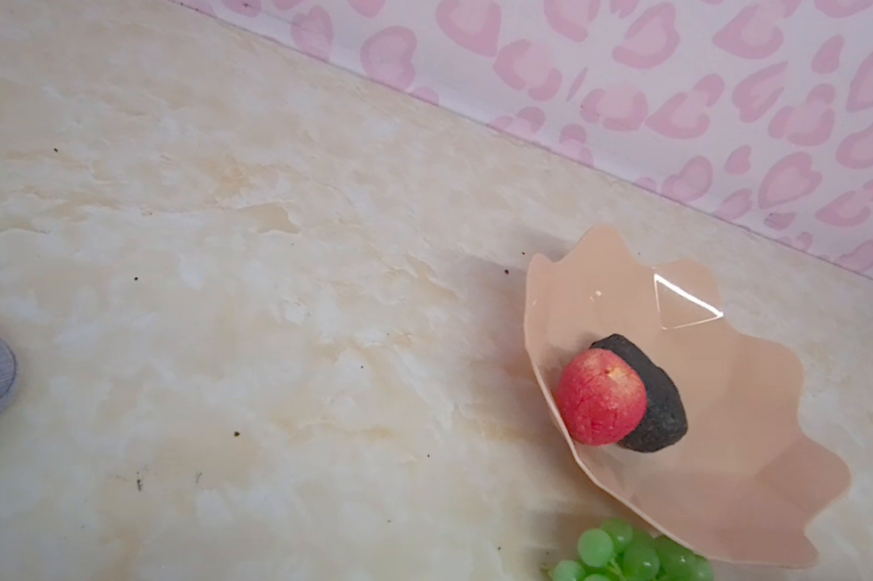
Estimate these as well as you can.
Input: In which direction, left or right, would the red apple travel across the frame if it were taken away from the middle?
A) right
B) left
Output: A) right
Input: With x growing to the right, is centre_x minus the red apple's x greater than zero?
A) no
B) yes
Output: A) no
